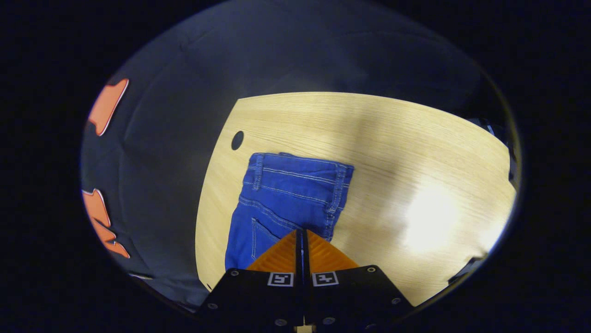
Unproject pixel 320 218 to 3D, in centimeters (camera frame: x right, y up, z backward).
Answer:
(3.0, -6.6, -17.0)

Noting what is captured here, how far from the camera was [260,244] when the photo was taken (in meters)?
0.209

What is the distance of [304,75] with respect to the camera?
0.439 metres

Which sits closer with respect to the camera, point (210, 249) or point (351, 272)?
point (351, 272)

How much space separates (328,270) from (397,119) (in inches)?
8.02

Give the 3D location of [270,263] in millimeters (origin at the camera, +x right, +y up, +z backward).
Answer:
(-18, -72, -81)

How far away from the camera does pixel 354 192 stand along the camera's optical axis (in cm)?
16.8

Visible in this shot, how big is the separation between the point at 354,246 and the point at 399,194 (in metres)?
0.088

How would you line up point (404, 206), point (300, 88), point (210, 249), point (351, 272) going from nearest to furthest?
point (351, 272) → point (404, 206) → point (210, 249) → point (300, 88)

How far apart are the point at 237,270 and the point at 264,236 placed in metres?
0.155

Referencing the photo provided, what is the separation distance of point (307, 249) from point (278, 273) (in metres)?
0.042

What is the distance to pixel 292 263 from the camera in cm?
8.2

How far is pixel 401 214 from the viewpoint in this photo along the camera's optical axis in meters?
0.128

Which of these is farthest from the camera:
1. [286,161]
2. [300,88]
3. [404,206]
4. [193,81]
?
[300,88]

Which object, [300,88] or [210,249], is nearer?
[210,249]

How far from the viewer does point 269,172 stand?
0.758 ft

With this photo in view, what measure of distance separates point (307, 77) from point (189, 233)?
0.843 meters

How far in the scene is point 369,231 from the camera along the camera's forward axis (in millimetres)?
144

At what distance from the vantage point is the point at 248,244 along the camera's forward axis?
0.737 ft

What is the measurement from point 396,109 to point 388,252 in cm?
20.7

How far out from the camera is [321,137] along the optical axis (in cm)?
21.4

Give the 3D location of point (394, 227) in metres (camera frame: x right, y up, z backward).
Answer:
(0.110, -0.074, -0.129)
